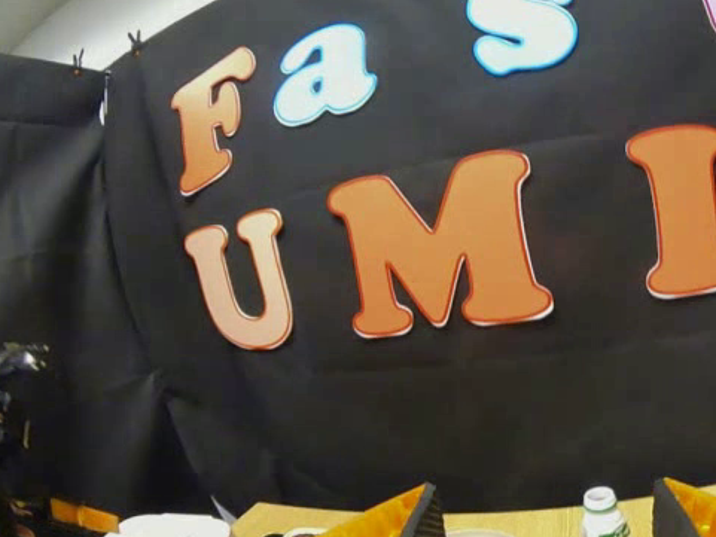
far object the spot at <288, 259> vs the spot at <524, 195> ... The spot at <288, 259>
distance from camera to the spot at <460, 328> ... 82.0 cm
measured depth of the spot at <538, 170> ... 72.9 cm
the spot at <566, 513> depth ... 67.1 cm
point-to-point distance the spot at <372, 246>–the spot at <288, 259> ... 20.1 cm
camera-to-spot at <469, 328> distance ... 81.3 cm
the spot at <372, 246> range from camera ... 86.9 cm
